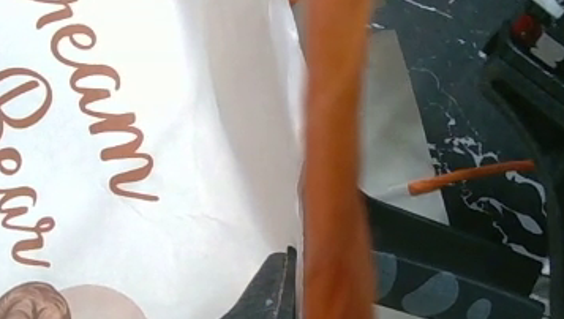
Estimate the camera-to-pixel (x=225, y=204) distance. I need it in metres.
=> 0.179
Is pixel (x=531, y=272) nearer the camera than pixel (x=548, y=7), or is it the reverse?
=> pixel (x=548, y=7)
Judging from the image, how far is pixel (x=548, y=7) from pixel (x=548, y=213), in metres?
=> 0.067
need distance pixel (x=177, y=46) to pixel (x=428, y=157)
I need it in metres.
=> 0.184
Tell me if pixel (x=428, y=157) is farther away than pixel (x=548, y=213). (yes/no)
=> yes
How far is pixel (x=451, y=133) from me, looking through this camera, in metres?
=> 0.357
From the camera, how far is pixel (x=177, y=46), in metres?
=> 0.191
